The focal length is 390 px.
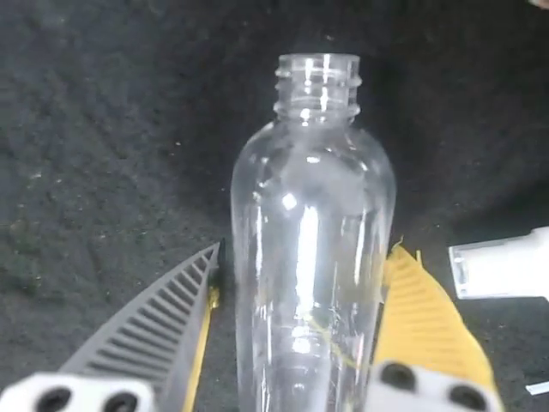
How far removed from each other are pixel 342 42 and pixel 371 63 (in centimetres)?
1.0

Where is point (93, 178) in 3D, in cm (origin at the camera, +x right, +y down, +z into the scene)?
(-5.6, -0.7, 12.8)

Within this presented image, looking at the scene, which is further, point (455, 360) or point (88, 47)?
point (88, 47)

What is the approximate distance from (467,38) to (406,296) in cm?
7.2

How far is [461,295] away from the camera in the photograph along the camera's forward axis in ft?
0.431

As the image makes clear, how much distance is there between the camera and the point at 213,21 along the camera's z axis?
0.109 meters

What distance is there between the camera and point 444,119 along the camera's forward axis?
0.117 meters

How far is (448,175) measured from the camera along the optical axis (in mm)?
124

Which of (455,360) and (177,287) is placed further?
(177,287)

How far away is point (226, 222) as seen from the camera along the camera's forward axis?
133 millimetres

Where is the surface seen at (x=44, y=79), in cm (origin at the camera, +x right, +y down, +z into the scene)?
(-6.6, -3.6, 11.6)

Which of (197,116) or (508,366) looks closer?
(197,116)

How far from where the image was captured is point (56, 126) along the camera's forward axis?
0.122 m

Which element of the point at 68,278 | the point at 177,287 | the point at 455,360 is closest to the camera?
the point at 455,360

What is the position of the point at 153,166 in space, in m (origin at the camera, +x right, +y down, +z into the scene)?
(-0.036, -0.011, 0.126)

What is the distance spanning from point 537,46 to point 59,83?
0.137 metres

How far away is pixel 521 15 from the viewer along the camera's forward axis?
0.105 metres

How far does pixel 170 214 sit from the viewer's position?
0.433 feet

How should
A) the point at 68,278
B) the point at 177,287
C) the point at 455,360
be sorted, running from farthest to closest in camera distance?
the point at 68,278 > the point at 177,287 > the point at 455,360

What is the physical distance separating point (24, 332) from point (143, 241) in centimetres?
6.8

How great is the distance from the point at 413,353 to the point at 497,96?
7.8 cm

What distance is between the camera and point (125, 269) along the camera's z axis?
0.464 feet

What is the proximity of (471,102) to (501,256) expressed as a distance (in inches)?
1.92
